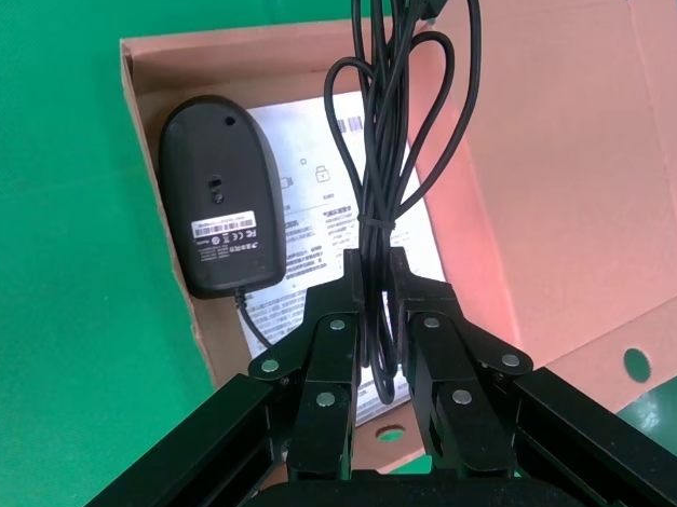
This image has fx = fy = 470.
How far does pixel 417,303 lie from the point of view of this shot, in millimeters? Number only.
126
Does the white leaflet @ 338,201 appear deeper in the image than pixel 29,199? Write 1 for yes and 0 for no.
1
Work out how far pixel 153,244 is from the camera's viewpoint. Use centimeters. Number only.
26.9
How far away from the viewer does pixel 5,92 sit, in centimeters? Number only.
24.7
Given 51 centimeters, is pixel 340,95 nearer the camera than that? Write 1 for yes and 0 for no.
1
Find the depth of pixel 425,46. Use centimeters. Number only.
29.6
